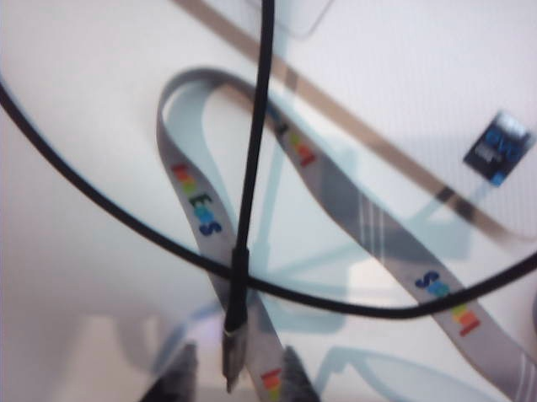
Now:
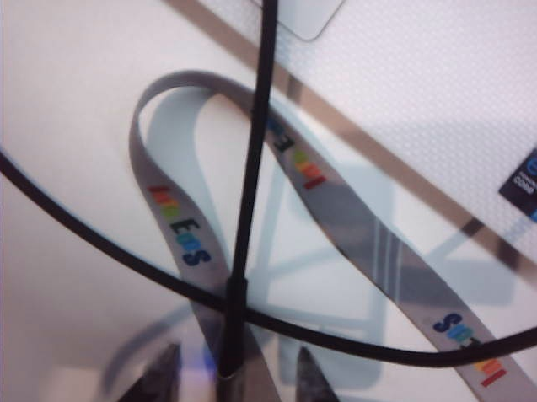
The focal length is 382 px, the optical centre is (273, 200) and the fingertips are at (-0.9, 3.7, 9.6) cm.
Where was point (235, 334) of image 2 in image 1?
[239, 297]
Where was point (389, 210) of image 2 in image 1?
[370, 181]
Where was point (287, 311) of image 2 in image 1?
[285, 276]
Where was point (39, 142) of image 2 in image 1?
[77, 130]
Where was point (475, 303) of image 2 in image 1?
[450, 262]
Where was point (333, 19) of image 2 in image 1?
[322, 17]
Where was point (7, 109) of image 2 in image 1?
[47, 100]
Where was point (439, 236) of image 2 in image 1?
[417, 203]
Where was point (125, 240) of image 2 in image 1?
[150, 214]
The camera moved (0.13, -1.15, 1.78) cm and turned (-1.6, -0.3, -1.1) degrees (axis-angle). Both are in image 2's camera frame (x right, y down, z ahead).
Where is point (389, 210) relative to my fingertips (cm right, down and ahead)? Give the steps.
In image 1: (370, 181)
Lens distortion: small
Without the rotation = (370, 181) rotated by (1.6, 0.3, 1.1) degrees = (373, 172)
Parallax in y = 172 - 210 = -38 px
Pixels from centre = 172 - 200 = -28 px
Depth = (focal length * move down - pixels from centre * move ahead) / parallax = (382 * (-1.15) - (-28) * 1.78) / (-38) = (-439.3 - (-49.84)) / (-38) = -389.46 / (-38) = 10.2 cm
Right of the camera = (x - centre x) * depth / focal length = (389 - 273) * 10.2 / 382 = 3.1 cm
Down from the camera = (y - centre y) * depth / focal length = (210 - 200) * 10.2 / 382 = 0.3 cm
From the fingertips = (right, down, depth) - fingertips = (3.1, 0.3, 10.2) - (-0.9, 3.7, 9.6) = (4.0, -3.4, 0.6) cm
Between the fingers? no
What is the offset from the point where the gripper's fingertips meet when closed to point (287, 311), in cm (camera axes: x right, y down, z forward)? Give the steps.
In image 1: (285, 276)
Lens distortion: small
Without the rotation = (285, 276) rotated by (1.6, 0.3, 1.1) degrees = (286, 265)
Parallax in y = 265 - 311 = -46 px
Pixels from centre = 265 - 200 = 65 px
Depth = (focal length * move down - pixels from centre * move ahead) / parallax = (382 * (-1.15) - 65 * 1.78) / (-46) = (-439.3 - 115.7) / (-46) = -555 / (-46) = 12.1 cm
Right of the camera = (x - centre x) * depth / focal length = (287 - 273) * 12.1 / 382 = 0.4 cm
Down from the camera = (y - centre y) * depth / focal length = (311 - 200) * 12.1 / 382 = 3.5 cm
From the fingertips = (right, down, depth) - fingertips = (0.4, 3.5, 12.1) - (-0.9, 3.7, 9.6) = (1.3, -0.2, 2.5) cm
Between the fingers? no
